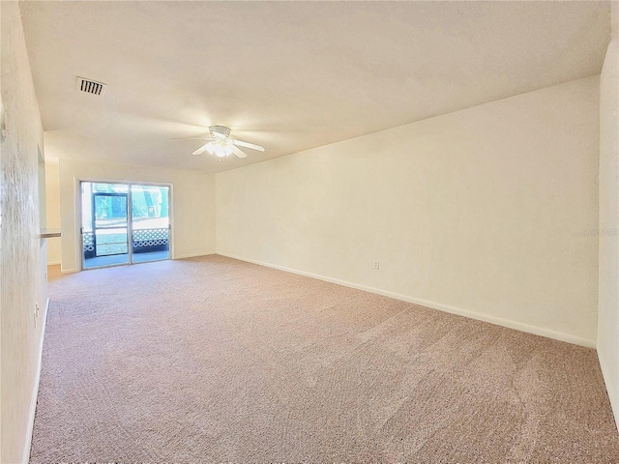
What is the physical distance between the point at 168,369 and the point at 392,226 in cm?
303

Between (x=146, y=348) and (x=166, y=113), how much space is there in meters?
2.46

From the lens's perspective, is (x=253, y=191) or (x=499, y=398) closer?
(x=499, y=398)

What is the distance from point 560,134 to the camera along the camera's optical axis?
2486 millimetres

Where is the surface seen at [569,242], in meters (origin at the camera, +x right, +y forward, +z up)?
(2.35, 2.48, -0.09)

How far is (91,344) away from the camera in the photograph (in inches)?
98.5

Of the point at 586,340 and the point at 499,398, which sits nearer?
the point at 499,398

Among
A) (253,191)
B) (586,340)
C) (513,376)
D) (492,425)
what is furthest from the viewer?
(253,191)

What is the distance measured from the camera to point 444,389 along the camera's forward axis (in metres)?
1.89

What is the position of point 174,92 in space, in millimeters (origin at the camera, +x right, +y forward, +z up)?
(-1260, 2559, 1305)

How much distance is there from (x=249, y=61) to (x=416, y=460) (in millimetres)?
2705

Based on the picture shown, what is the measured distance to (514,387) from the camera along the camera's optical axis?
191 cm

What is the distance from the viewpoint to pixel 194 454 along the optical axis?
4.50 feet

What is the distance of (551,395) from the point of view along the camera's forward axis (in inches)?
71.5

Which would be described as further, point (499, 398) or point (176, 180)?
point (176, 180)

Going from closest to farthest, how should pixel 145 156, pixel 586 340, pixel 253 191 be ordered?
pixel 586 340
pixel 145 156
pixel 253 191

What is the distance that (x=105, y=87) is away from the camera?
246cm

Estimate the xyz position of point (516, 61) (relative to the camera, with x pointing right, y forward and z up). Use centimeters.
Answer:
(159, 209, 130)

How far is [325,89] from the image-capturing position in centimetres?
254

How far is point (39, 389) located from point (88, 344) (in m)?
0.65

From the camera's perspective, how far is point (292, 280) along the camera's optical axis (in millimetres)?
4809

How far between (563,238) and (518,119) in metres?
1.21

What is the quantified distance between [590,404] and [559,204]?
164 centimetres
